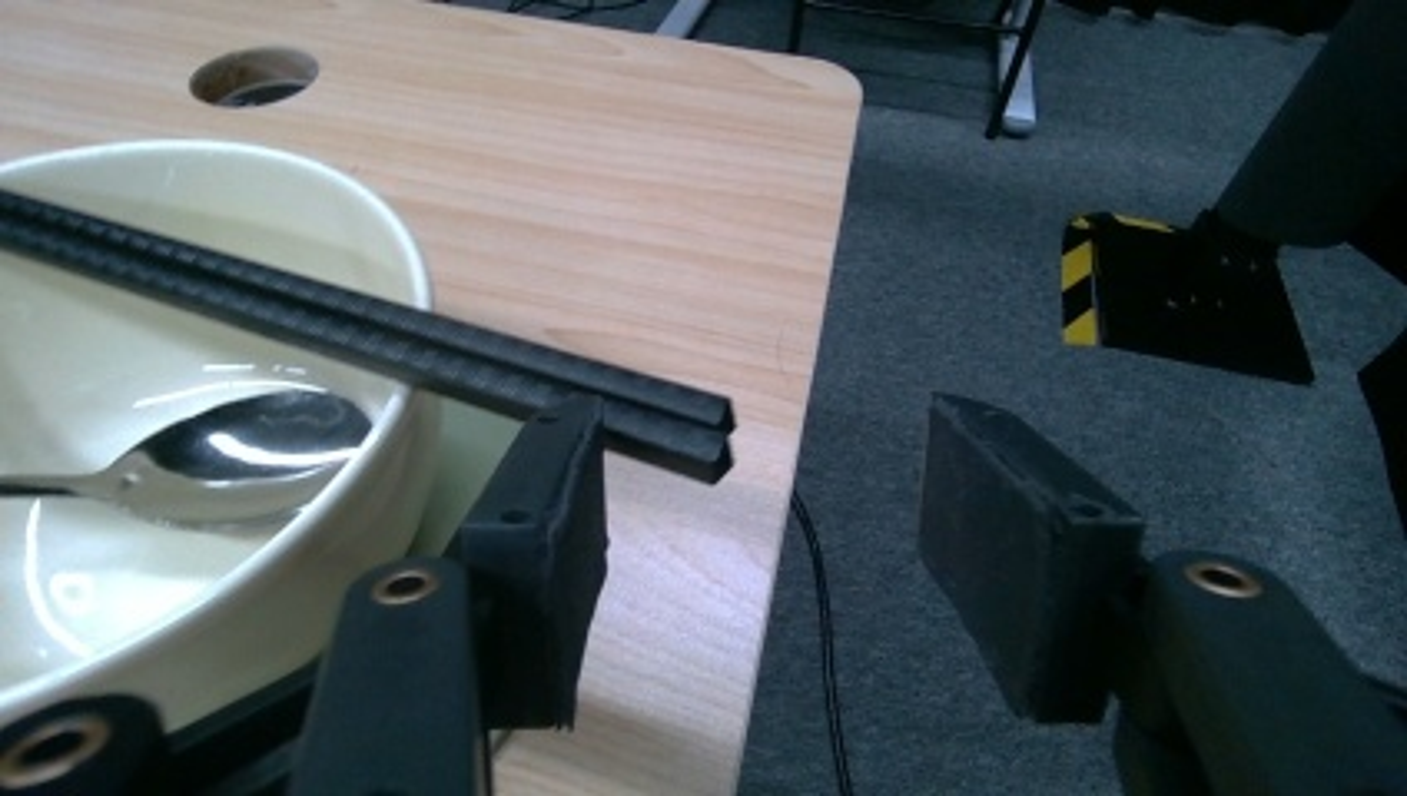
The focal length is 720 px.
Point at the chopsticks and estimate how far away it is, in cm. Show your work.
Pixel: (363, 339)
Edge pixels: (353, 362), (374, 299)
Size in the image = √((374 - 353)² + (362 - 299)²) = 66 px
True size ≈ 1.1 cm
Depth = focal length · true size / size in the image = 720 · 1.1 / 66 = 12.0 cm
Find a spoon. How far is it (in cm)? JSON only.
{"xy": [214, 456], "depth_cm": 14.9}
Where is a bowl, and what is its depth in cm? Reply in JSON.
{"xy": [356, 233], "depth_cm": 14.8}
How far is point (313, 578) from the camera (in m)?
0.11
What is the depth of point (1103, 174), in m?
1.40
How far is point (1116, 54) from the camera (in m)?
1.70
